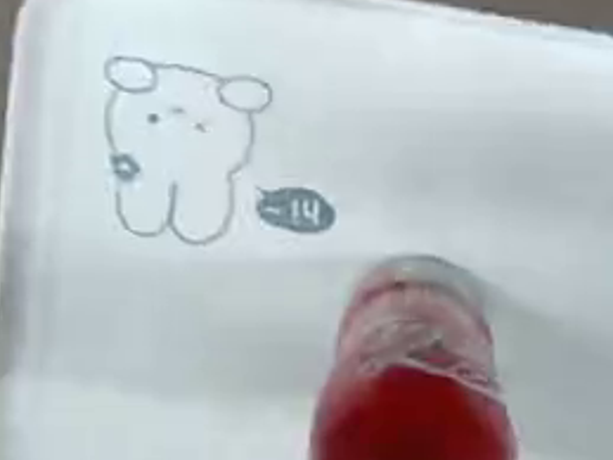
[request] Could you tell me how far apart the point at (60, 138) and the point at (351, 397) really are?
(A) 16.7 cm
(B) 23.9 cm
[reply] (A) 16.7 cm
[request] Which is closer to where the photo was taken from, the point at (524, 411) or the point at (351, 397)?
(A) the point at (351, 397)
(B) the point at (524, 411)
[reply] (A) the point at (351, 397)
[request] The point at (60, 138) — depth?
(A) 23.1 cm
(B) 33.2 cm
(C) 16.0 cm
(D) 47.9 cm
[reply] (B) 33.2 cm
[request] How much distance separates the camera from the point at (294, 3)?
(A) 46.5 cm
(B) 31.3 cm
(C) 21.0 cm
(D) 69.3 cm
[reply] (B) 31.3 cm
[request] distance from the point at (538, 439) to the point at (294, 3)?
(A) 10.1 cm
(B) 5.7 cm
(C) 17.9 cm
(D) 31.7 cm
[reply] (C) 17.9 cm
